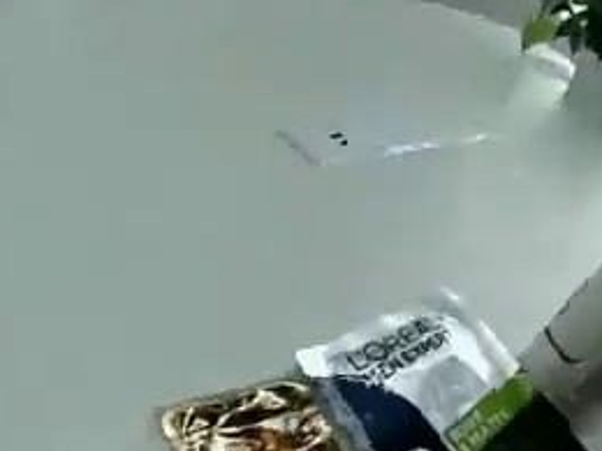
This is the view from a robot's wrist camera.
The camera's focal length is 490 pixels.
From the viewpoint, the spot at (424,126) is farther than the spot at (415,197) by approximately 114 mm.
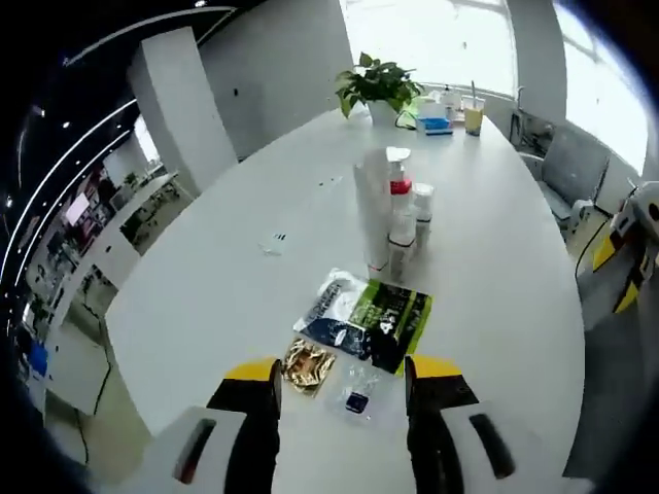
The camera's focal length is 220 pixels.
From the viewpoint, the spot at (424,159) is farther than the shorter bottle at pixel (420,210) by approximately 308 mm.
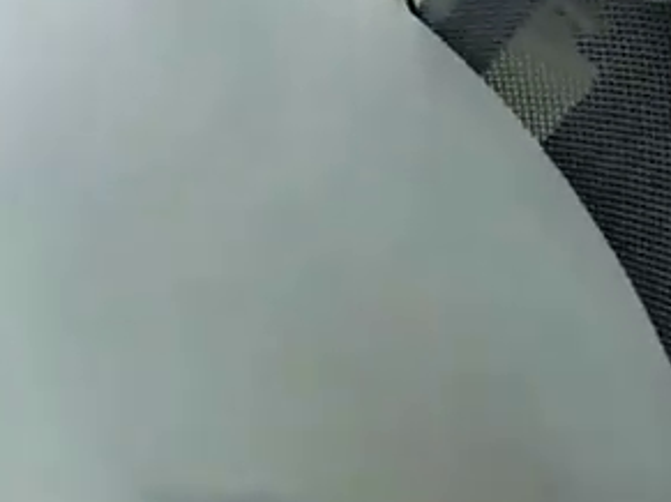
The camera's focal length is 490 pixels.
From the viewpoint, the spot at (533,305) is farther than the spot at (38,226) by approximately 21 mm.
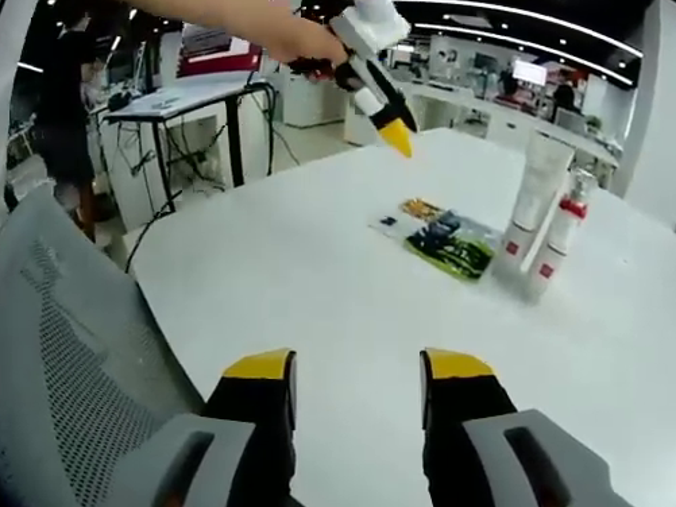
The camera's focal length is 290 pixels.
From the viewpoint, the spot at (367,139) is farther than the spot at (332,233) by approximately 2537 mm.
